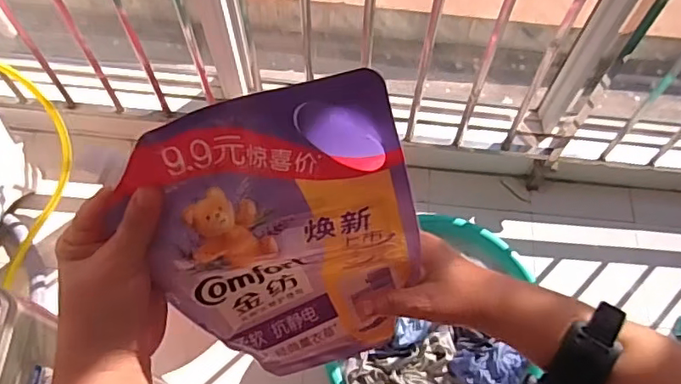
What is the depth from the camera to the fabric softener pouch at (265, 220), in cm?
38.5
